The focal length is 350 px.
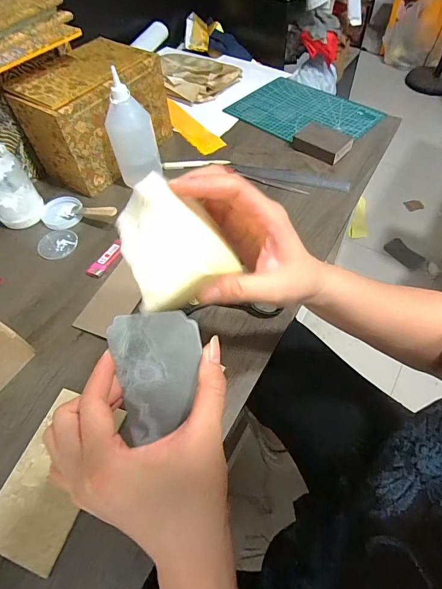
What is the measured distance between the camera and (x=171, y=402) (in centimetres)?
24.6

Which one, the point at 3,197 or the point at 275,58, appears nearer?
the point at 3,197

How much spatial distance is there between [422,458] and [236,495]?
32.19 inches

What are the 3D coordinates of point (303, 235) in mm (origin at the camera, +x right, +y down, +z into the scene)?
(137, -100, 572)

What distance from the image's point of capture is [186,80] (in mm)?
819

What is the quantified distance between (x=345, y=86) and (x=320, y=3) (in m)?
0.824

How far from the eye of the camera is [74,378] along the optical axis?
0.446 metres

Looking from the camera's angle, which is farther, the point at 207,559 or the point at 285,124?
the point at 285,124

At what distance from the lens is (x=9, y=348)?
0.421 m

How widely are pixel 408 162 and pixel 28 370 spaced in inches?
75.93

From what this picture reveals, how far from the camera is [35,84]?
0.537 m

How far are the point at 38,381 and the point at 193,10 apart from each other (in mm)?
1241

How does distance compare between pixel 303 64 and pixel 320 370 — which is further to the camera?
pixel 303 64

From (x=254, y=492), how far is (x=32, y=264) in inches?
32.11

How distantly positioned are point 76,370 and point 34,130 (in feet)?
1.390

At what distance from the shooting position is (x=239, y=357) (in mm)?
452

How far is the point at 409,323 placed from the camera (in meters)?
0.351

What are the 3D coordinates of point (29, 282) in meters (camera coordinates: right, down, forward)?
(-0.301, -0.020, 0.541)

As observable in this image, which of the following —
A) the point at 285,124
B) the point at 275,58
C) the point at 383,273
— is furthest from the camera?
the point at 383,273

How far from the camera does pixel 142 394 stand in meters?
0.250

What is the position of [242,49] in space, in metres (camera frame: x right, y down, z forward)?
(0.071, -0.815, 1.115)

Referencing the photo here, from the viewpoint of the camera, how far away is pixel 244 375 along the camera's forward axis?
1.439 feet

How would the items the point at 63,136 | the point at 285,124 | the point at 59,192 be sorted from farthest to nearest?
the point at 285,124
the point at 59,192
the point at 63,136
